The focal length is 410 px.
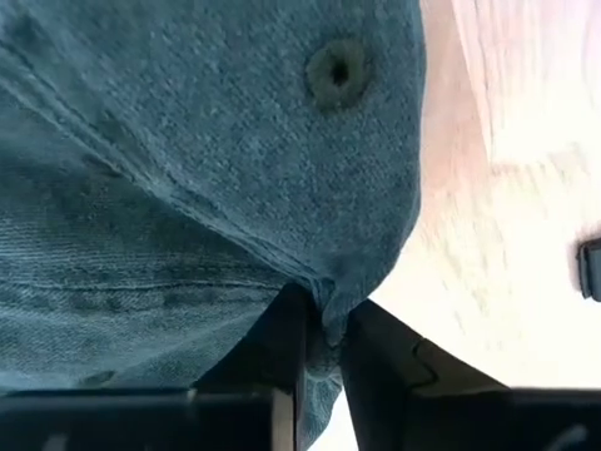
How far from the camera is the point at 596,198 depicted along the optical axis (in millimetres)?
156

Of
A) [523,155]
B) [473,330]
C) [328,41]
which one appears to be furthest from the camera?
[473,330]

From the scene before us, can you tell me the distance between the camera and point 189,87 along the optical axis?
8.7 centimetres

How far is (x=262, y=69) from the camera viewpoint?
0.280 feet

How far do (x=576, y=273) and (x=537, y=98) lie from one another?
76 mm

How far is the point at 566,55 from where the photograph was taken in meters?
0.14

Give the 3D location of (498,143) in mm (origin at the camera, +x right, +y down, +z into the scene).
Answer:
(72, -30, 150)

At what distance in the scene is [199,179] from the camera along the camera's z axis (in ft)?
0.31

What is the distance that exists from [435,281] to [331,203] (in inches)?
4.00

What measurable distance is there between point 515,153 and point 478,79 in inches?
1.22

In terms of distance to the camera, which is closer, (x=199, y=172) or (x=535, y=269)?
(x=199, y=172)

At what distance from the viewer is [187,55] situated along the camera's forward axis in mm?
85

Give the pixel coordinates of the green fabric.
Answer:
(309,332)

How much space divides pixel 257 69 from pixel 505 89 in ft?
0.32

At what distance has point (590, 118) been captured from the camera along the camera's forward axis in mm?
144

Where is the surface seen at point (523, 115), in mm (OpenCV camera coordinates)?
(78, -38, 145)

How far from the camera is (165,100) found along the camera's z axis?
8.7 cm

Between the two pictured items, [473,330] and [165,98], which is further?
[473,330]
